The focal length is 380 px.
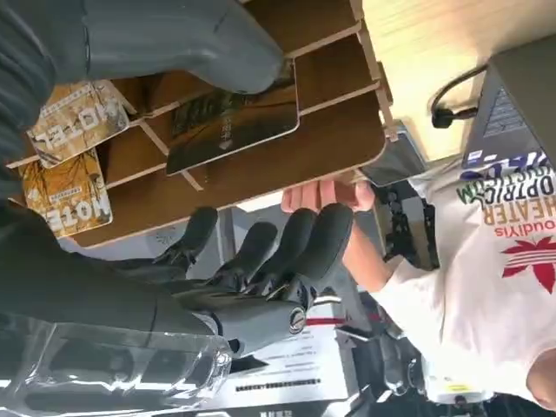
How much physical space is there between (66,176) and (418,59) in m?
0.287

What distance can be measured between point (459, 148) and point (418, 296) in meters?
0.346

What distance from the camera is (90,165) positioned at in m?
0.198

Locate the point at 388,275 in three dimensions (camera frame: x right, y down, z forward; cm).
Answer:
(21.0, 12.8, 71.3)

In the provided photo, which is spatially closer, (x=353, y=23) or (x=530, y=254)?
(x=353, y=23)

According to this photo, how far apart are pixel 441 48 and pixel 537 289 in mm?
579

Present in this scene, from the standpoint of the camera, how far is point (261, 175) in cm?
19.8

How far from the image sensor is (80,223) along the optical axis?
0.203m

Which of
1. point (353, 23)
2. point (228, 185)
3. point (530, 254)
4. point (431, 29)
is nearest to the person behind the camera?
point (353, 23)

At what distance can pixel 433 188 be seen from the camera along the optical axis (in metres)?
0.837

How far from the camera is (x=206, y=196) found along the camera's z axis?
0.207 metres

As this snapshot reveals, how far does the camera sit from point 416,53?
31.5 centimetres

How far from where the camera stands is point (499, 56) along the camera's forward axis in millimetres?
328

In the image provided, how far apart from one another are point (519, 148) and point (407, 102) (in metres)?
0.236

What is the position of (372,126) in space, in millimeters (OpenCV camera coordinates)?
(45, -39, 179)

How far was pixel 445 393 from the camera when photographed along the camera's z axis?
1.704m

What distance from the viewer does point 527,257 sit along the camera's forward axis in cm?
70.9

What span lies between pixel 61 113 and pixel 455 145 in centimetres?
47.0

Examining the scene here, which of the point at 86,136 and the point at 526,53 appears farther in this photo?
the point at 526,53

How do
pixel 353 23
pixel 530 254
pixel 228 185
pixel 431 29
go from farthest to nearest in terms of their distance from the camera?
pixel 530 254, pixel 431 29, pixel 228 185, pixel 353 23

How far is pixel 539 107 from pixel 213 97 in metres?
0.258

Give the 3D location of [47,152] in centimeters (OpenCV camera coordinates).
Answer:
(-11.0, -2.7, 17.7)

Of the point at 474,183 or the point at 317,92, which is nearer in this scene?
the point at 317,92
